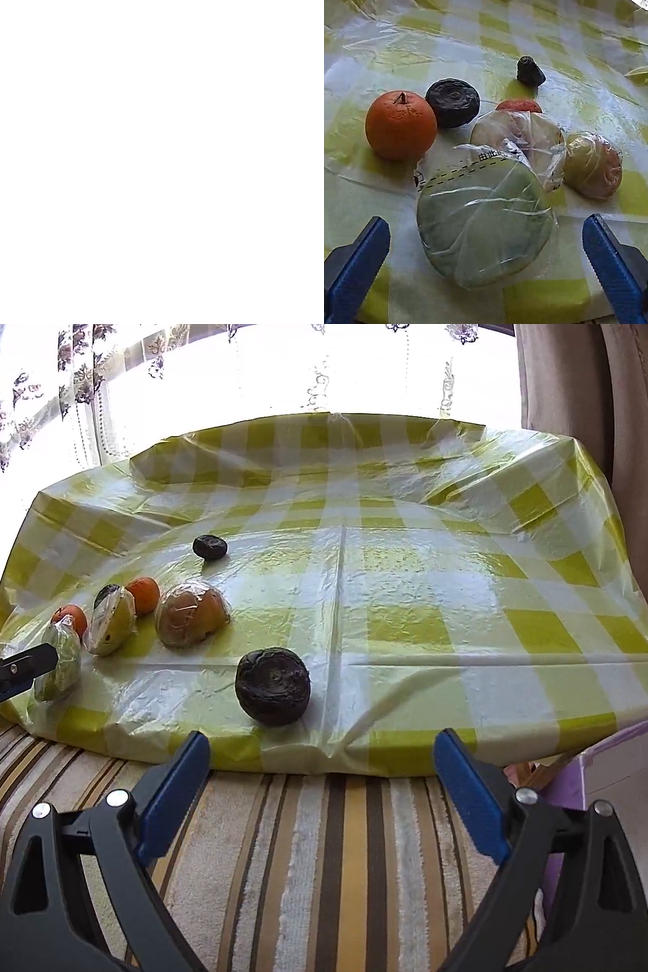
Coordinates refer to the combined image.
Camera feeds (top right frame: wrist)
**Question:** What does the wrapped green fruit at pixel (x=484, y=227) measure across?
(a) 0.029 m
(b) 0.014 m
(c) 0.060 m
**Answer:** c

**Question:** Which lies at a shorter distance from the camera: the wrapped yellowish-brown fruit at pixel (x=594, y=170) or the orange at pixel (x=401, y=126)?
(a) the wrapped yellowish-brown fruit
(b) the orange
**Answer:** b

**Question:** Which one is farther, camera-wise: the dark flattened fruit at pixel (x=453, y=103) or the small dark fruit at pixel (x=530, y=70)?
(a) the small dark fruit
(b) the dark flattened fruit
**Answer:** a

